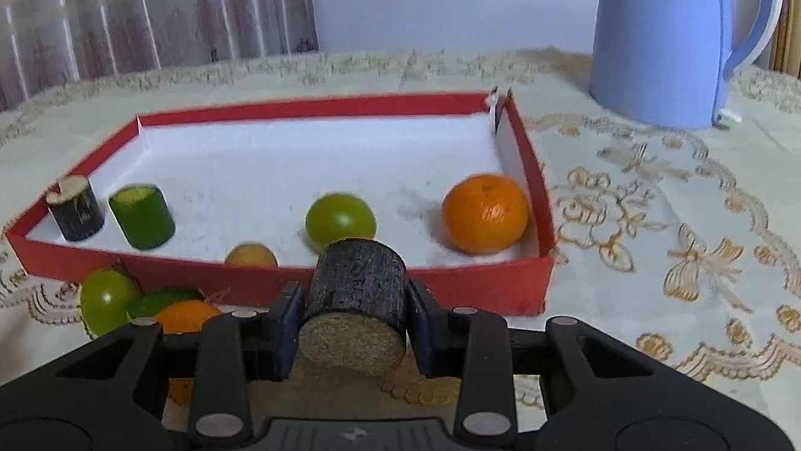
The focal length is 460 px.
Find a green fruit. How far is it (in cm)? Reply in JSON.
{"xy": [339, 219], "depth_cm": 22.7}
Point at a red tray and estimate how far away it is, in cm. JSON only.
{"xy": [531, 155], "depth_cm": 25.2}
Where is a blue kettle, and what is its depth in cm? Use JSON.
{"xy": [674, 11], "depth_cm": 31.0}
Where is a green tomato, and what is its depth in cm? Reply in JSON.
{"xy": [107, 305], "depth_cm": 19.0}
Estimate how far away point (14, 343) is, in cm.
19.3
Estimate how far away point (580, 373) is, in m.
0.07
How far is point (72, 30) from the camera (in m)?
0.81
